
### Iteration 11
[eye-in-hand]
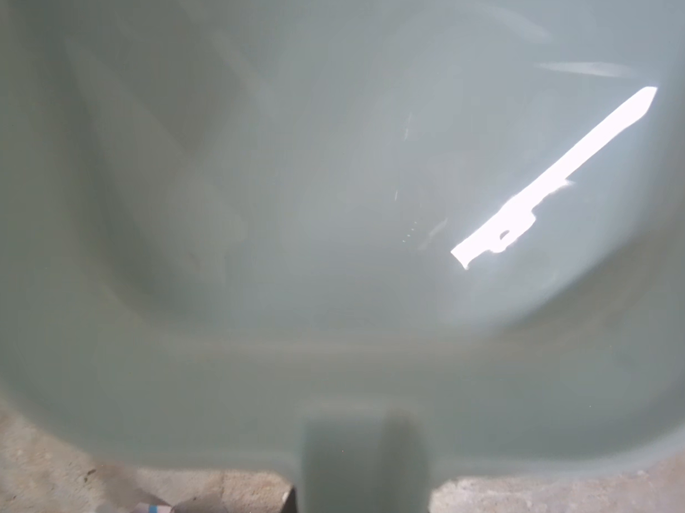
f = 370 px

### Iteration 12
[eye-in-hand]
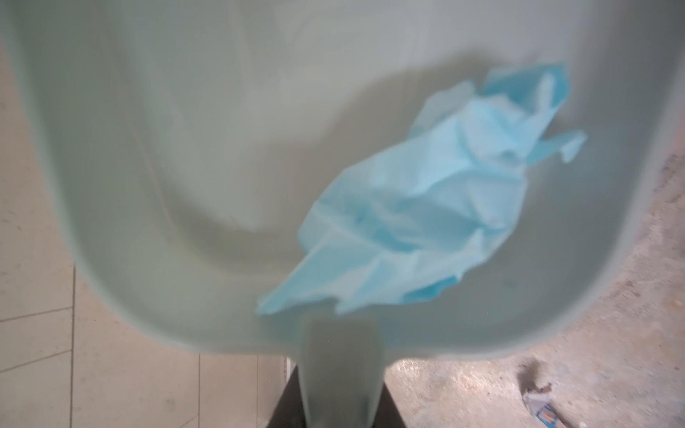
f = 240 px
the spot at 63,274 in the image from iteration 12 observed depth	8.3 in
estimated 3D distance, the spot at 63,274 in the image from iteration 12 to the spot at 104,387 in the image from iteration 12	4.5 in
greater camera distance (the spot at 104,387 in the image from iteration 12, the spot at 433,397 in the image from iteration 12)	the spot at 433,397 in the image from iteration 12
